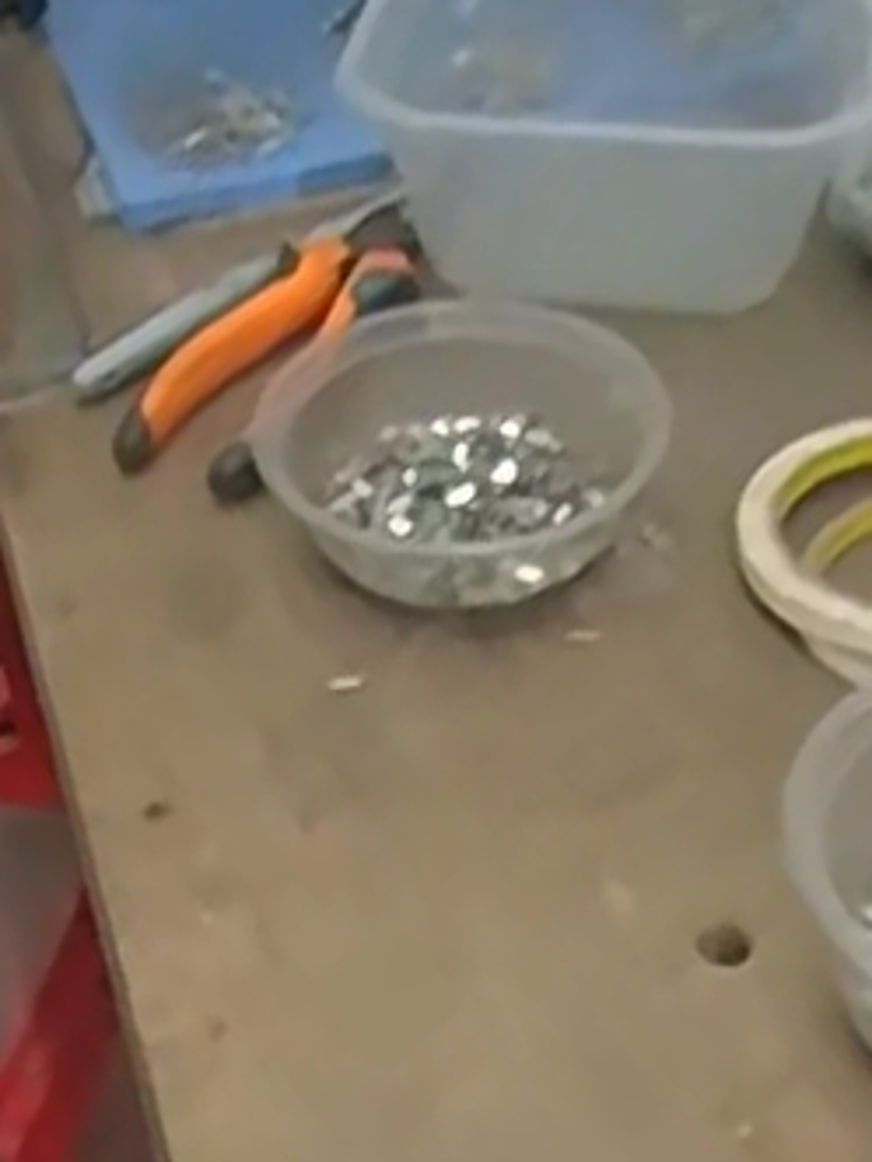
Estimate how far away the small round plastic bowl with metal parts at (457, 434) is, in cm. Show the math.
Edge pixels: (246, 432), (671, 432)
Actual size ≈ 12.5 cm
Size in the image = 671 - 246 = 425 px
Focal length ≈ 2110 px
Depth = focal length · actual size / size in the image = 2110 · 12.5 / 425 = 62.1 cm
